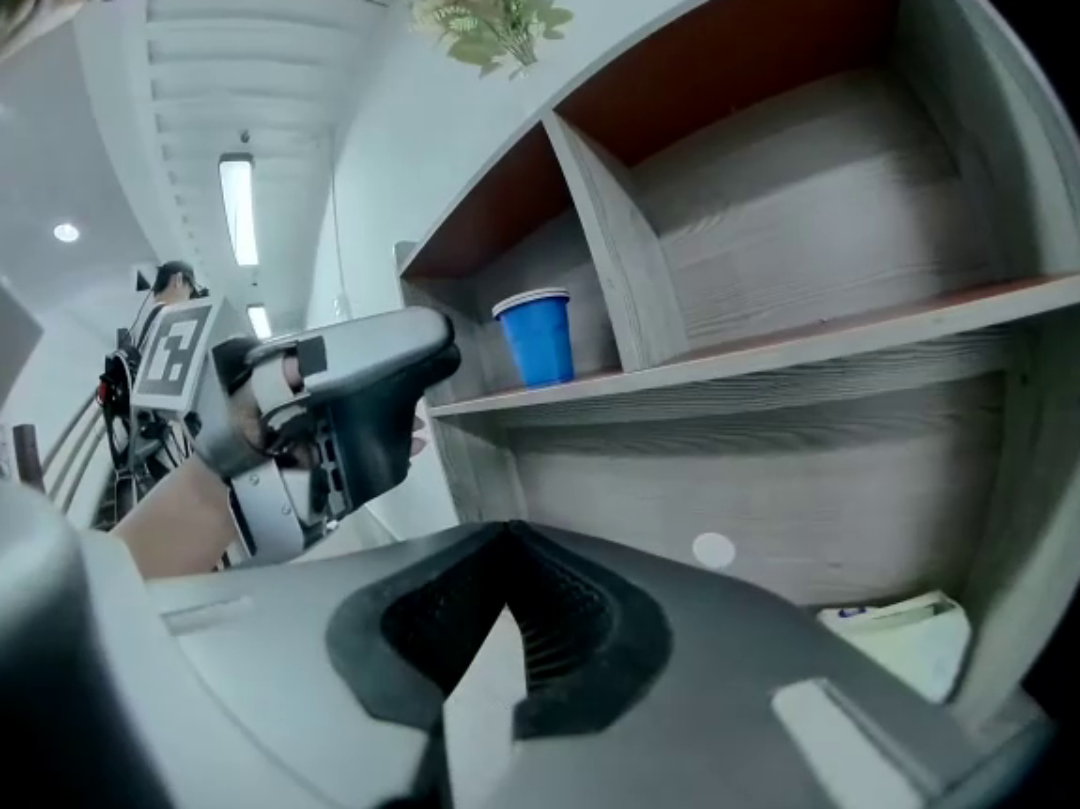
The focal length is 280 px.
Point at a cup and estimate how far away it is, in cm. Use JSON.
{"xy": [536, 335], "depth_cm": 24.3}
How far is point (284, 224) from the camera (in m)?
1.785
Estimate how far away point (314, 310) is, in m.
2.106
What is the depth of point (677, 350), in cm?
21.9
